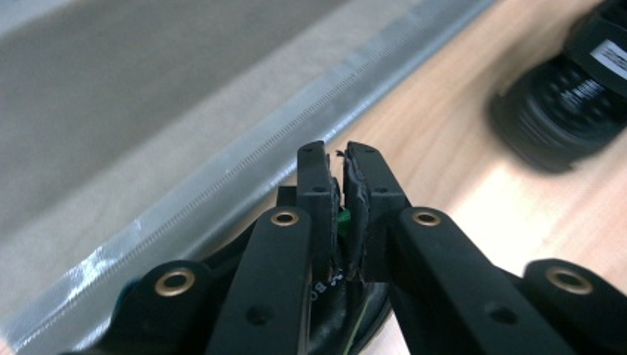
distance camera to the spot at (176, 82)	22.1 centimeters
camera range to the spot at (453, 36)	25.2 centimeters
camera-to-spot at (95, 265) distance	17.7 centimeters
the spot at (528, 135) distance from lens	19.9 centimeters
